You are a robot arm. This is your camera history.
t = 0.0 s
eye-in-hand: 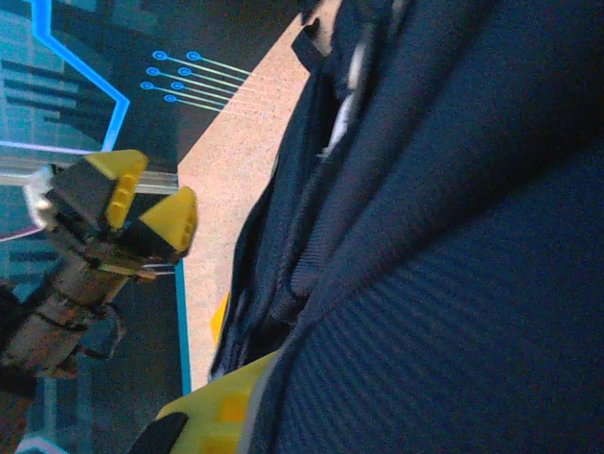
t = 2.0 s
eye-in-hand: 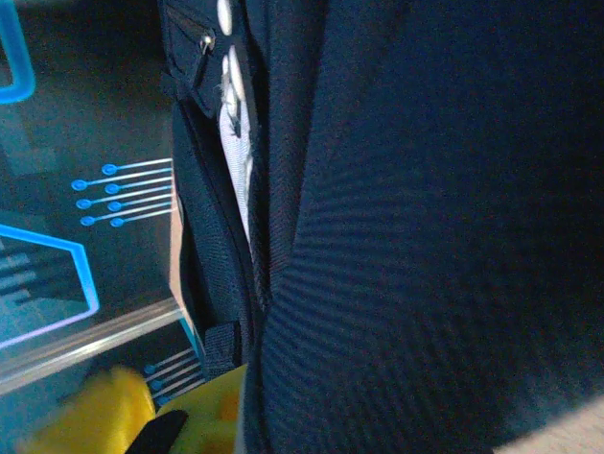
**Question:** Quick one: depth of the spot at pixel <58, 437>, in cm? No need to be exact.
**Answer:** 14

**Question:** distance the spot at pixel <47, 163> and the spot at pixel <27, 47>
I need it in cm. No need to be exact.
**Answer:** 14

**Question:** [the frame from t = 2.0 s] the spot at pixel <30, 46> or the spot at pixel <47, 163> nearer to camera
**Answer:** spot at pixel <30, 46>

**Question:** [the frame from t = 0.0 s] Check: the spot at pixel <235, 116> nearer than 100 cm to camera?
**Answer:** Yes.

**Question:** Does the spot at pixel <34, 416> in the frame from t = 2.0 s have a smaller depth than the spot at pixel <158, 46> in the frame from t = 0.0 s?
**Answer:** No.

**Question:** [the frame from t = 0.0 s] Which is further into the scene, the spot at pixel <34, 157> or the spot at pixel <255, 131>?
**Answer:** spot at pixel <34, 157>

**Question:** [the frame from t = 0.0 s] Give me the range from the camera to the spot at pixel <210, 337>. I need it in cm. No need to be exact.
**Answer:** 66

